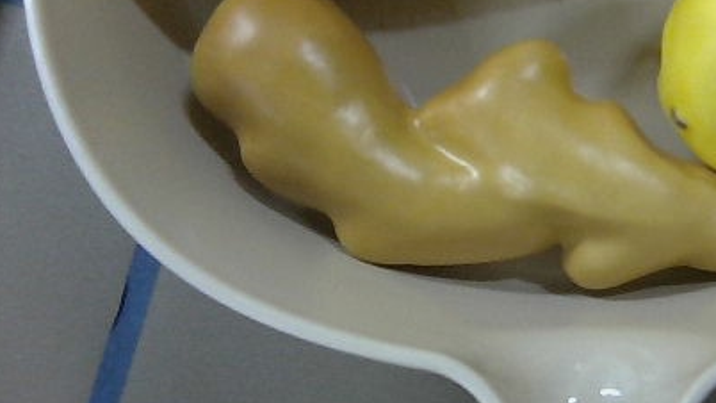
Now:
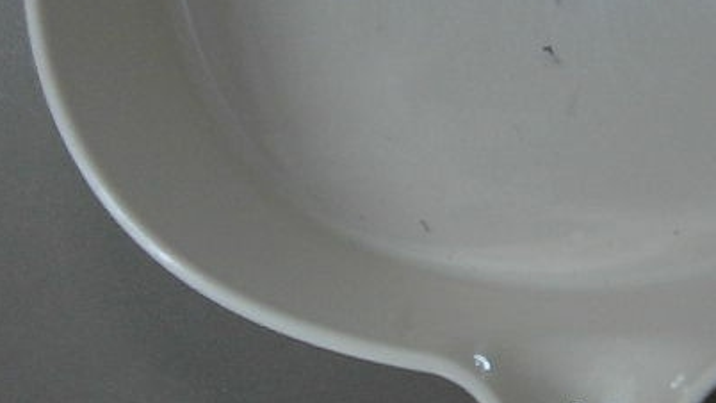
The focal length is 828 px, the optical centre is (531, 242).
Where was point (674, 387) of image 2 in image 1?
moved
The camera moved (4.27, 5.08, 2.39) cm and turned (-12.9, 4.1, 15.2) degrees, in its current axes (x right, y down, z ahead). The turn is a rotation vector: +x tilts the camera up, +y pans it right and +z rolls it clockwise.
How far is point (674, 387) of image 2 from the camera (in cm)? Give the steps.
Same point in image 1: it moved, so can't triangulate
Depth: about 15.6 cm
